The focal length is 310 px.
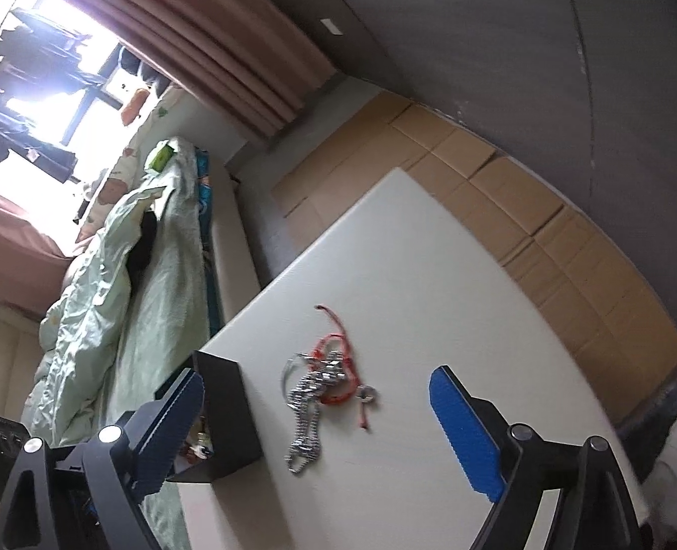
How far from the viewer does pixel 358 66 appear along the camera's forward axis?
1167mm

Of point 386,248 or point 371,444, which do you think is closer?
point 371,444

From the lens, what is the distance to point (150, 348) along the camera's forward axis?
0.510m

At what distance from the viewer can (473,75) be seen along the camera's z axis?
559 mm

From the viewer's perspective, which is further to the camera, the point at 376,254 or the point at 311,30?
the point at 311,30

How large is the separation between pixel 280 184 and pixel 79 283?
102.3 cm

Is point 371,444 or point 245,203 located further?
point 245,203

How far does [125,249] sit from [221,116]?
3.157 ft

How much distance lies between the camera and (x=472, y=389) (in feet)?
0.594

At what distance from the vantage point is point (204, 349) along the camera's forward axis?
0.383 metres

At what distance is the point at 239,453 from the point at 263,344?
0.396 feet

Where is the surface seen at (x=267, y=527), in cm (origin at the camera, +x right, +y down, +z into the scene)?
(-6.3, 23.9, 21.5)

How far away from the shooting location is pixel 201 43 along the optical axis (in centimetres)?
99.9

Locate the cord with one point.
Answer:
[344, 399]

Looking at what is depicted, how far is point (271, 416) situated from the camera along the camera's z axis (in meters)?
0.272

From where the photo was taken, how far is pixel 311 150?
4.315 feet

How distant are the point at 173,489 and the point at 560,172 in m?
0.946

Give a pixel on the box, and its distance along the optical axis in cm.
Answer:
(229, 417), 26.3 cm

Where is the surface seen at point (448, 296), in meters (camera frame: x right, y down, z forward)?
(0.082, 0.015, 0.219)
